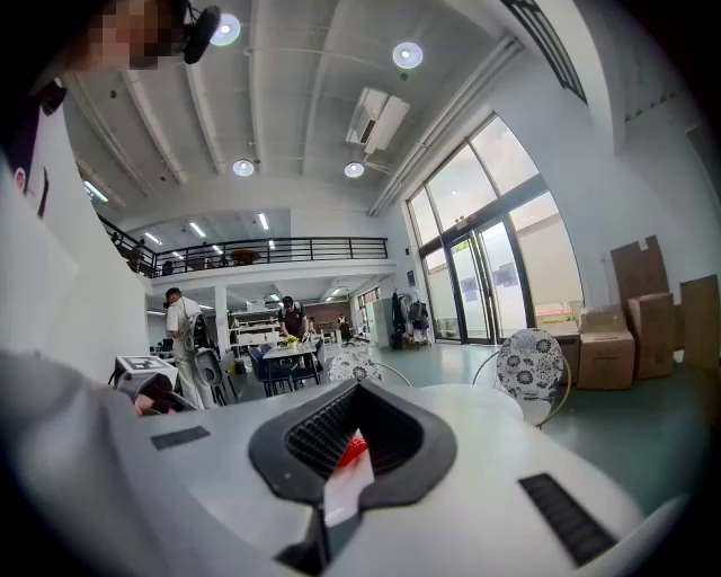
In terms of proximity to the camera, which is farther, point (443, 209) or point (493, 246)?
point (443, 209)

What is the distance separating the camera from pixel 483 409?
0.44m

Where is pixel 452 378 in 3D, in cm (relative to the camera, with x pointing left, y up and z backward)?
(-128.4, -115.3, -207.0)

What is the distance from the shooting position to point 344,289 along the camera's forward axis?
6156 millimetres

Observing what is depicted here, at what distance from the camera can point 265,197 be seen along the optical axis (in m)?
4.33

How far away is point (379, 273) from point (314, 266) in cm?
192.0

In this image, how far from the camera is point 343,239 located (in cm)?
505.4

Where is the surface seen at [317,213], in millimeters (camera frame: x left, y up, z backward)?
(1356, 2581, -4983)

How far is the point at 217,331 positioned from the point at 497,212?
668.0 cm

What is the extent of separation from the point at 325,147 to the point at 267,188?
2124mm

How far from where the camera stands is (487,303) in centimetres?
291.6

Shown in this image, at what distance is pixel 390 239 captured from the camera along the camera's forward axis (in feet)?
17.86

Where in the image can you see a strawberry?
(350, 449)

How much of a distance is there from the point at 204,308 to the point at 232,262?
2.29m

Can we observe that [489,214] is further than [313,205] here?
No

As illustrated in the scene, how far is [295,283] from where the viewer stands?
190.25 inches

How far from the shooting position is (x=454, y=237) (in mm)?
3478

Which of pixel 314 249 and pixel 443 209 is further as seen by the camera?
pixel 314 249
